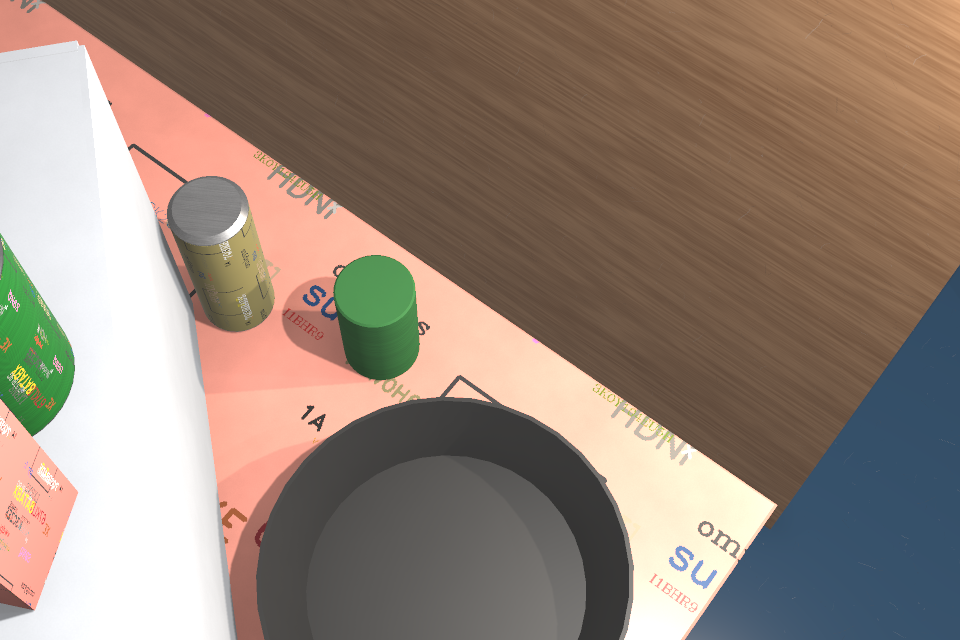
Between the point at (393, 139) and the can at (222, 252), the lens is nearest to the can at (222, 252).
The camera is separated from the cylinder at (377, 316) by eighty-four centimetres.
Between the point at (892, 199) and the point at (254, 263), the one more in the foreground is the point at (254, 263).
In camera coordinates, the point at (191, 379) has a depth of eighty-five centimetres.
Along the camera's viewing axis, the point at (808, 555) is one hundred sixty-two centimetres out.
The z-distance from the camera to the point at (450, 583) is eighty-four centimetres.
